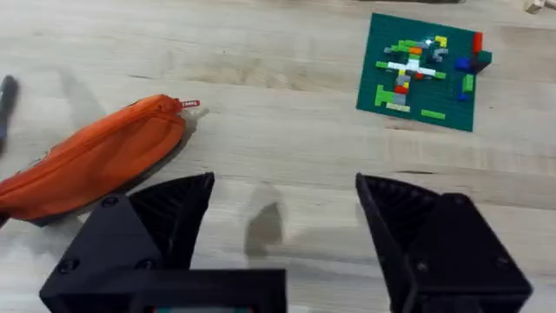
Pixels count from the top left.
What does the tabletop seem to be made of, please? The tabletop seems to be made of light-coloured wood.
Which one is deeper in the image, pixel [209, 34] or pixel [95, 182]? pixel [209, 34]
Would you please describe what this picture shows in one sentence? A black two-fingered gripper is held over a pale wooden surface, with an orange zipped pouch on the left and a green baseplate of colourful toy bricks at the upper right.
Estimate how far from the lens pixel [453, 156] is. roughly 16.9 in
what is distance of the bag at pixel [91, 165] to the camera roughly 14.0 in
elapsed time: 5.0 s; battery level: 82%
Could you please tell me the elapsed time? 5.0 s
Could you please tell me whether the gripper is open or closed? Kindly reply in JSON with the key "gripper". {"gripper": "open"}
